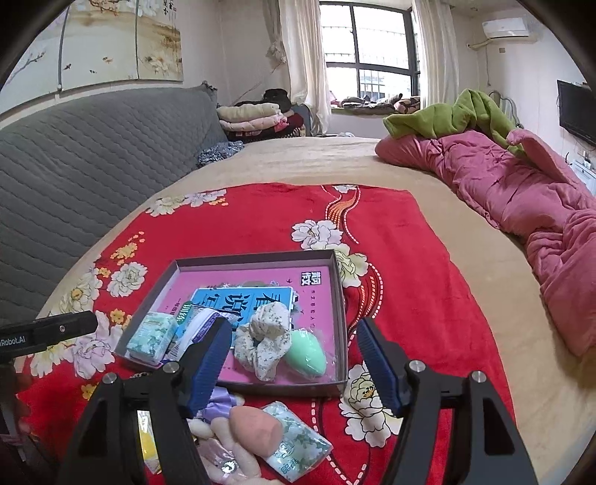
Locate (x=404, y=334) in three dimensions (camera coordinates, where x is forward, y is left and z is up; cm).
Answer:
(26.1, -14.0, -9.4)

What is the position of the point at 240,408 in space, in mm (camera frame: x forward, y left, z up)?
(165, 48, -128)

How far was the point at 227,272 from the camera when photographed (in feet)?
1.303

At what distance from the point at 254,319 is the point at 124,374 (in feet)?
0.698

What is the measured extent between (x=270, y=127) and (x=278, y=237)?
1.543 m

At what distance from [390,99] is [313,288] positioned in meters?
2.982

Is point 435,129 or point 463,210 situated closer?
point 463,210

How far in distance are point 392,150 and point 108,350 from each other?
113.7cm

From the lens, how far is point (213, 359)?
0.089 m

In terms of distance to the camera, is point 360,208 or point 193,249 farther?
point 360,208

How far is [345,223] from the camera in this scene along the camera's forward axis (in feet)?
1.555

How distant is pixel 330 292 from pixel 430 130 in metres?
0.866

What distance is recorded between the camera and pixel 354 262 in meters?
0.378

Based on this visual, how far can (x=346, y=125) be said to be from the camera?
236.6 cm

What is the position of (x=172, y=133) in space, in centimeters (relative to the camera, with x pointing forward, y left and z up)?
(98.1, 68.0, 70.0)

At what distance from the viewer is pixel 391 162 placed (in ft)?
2.940

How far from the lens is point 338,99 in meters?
2.562

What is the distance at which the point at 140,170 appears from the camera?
2.550 ft

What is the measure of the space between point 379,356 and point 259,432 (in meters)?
0.129

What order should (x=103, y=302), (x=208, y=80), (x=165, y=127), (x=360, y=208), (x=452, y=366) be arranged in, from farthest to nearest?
(x=208, y=80)
(x=165, y=127)
(x=360, y=208)
(x=103, y=302)
(x=452, y=366)

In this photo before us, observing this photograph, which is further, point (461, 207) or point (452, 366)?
point (461, 207)

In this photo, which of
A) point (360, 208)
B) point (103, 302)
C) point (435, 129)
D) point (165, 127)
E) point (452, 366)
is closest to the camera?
point (452, 366)

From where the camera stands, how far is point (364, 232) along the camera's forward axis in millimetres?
443
